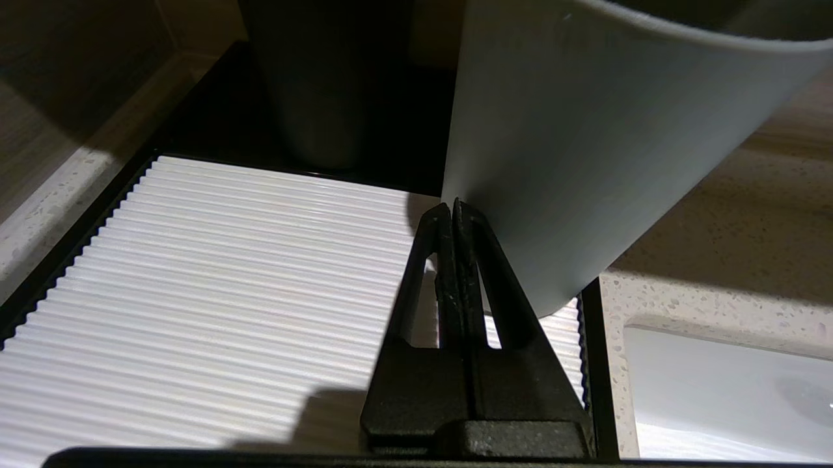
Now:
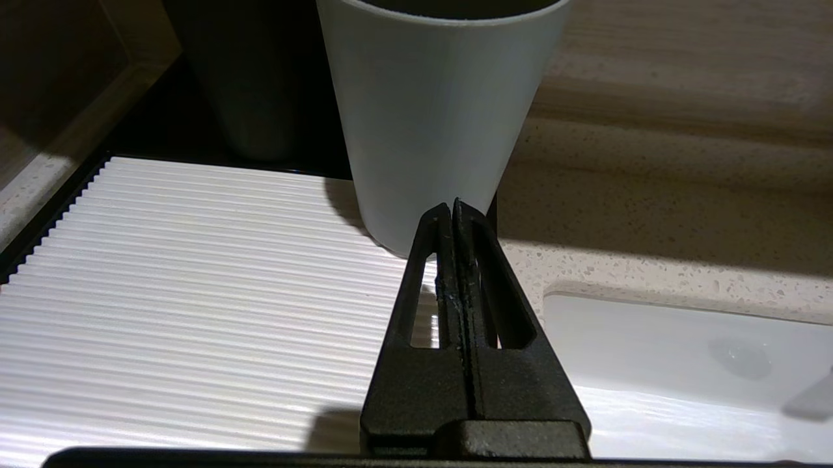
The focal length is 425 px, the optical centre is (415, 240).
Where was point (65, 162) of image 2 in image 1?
[106, 158]
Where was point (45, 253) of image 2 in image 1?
[86, 265]
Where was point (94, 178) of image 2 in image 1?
[140, 179]
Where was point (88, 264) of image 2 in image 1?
[134, 281]
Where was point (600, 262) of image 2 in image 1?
[686, 295]
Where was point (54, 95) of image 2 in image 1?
[99, 84]
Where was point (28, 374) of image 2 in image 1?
[67, 415]
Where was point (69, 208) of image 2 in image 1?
[113, 213]
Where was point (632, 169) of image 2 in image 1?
[717, 191]
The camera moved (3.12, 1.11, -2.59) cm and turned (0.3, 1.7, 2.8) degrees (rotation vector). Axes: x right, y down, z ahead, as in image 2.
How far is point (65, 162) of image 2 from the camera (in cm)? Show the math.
Match in image 1: (106, 158)
Lens distortion: small
Corrected for the turn = (106, 158) rotated by (-0.3, -1.7, -2.8) degrees = (83, 174)
Shift in x = 83 − 65 = 18 px
Pixels from centre = 83 − 415 = -332 px
Depth = (focal length × move right − pixels from centre × move ahead) / shift = (425 × 3.12 − (-332) × (-2.59)) / 18 = (1326 − 859.88) / 18 = 466.12 / 18 = 25.9 cm
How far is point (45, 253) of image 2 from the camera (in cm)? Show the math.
Match in image 1: (86, 265)
Lens distortion: small
Corrected for the turn = (86, 265) rotated by (-0.3, -1.7, -2.8) degrees = (67, 285)
Shift in y = 285 − 253 = 32 px
Pixels from centre = 285 − 240 = 45 px
Depth = (focal length × move down − pixels from centre × move ahead) / shift = (425 × 1.11 − 45 × (-2.59)) / 32 = (471.75 − (-116.55)) / 32 = 588.3 / 32 = 18.4 cm
